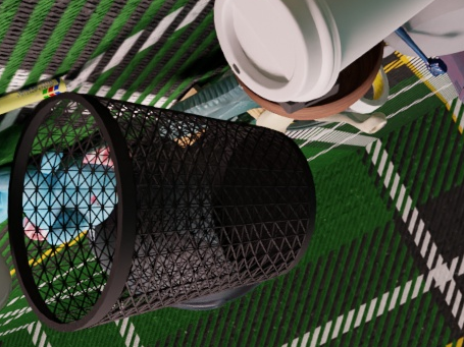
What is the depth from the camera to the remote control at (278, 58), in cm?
87.2
